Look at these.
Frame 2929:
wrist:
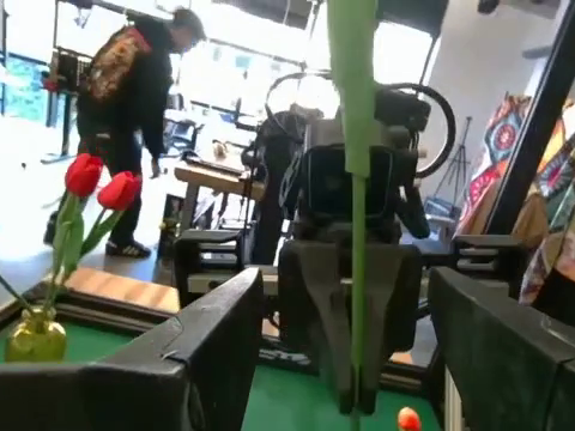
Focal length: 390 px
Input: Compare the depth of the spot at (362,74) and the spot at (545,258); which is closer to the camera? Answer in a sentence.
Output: The spot at (362,74) is in front.
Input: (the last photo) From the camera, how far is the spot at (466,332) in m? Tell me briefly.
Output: Depth: 0.08m.
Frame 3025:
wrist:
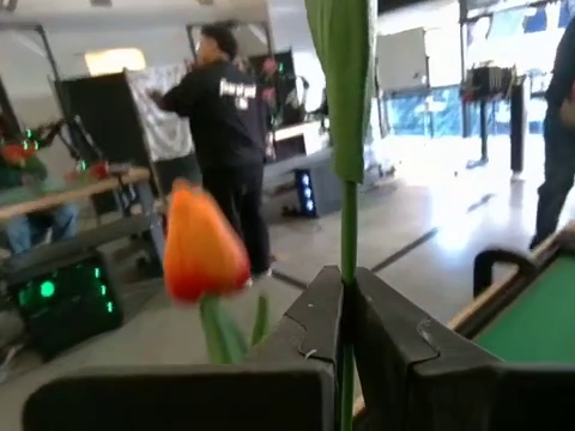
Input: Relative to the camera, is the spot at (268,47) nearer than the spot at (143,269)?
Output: no
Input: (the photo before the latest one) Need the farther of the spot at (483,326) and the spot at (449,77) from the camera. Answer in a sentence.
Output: The spot at (449,77) is further.
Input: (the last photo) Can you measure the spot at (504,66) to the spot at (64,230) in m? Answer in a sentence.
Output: The distance is about 4.13m.
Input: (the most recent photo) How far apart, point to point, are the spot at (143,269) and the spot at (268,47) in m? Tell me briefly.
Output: 2.94m or so.
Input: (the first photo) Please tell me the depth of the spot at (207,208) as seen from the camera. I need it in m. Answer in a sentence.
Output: I'd say 2.91m.
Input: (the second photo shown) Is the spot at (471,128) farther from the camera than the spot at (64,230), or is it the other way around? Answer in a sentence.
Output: The spot at (471,128) sits farther back.
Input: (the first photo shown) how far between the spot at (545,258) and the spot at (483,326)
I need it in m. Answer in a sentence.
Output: It comes to 2.94m.
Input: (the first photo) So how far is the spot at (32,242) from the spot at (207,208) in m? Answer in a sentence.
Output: That's roughly 1.13m.
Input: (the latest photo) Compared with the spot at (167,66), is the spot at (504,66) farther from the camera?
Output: no
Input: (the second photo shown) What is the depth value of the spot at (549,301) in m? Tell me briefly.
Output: Depth: 0.55m.
